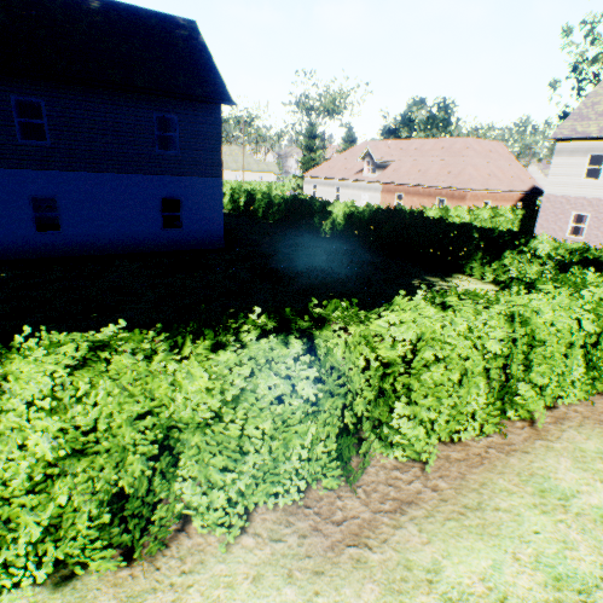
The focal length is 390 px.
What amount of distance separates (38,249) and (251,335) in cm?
1572

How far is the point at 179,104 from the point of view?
57.3 feet

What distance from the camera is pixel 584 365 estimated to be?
23.6 feet

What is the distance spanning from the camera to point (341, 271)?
55.8ft

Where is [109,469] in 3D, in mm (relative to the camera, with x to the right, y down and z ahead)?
(-1828, 1604, 3699)

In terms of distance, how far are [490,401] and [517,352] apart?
35.3 inches

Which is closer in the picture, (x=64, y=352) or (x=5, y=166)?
(x=64, y=352)

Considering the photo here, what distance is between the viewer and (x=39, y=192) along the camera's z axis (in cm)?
1582

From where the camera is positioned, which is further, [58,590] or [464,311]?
[464,311]

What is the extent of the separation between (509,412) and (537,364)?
0.99 m

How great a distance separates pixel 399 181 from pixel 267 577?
37.0 meters

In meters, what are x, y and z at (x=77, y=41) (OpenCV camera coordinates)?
(-9.26, -10.78, 16.39)

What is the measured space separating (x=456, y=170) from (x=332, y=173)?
54.9 feet

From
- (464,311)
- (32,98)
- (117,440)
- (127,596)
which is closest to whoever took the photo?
(117,440)

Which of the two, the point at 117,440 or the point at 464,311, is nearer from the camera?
the point at 117,440

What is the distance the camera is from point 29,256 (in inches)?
641

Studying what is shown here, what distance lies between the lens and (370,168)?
40.5 m

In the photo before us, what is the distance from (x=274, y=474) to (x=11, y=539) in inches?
97.6

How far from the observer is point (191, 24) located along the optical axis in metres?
20.9

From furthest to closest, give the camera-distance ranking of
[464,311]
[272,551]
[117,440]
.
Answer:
1. [464,311]
2. [272,551]
3. [117,440]

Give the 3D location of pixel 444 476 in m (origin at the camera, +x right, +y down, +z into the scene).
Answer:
(2.08, 2.55, 5.54)

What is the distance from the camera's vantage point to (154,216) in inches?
720

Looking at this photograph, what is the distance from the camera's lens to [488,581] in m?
4.10
